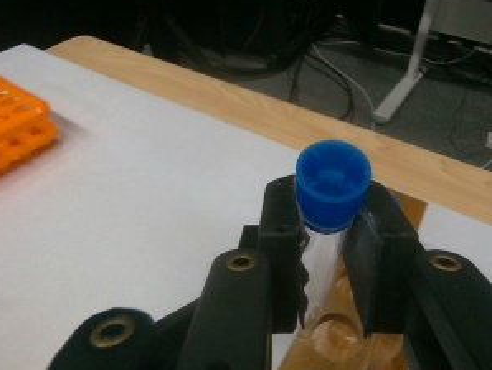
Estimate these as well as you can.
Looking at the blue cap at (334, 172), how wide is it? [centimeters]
1.6
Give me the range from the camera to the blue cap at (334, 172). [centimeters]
8.3
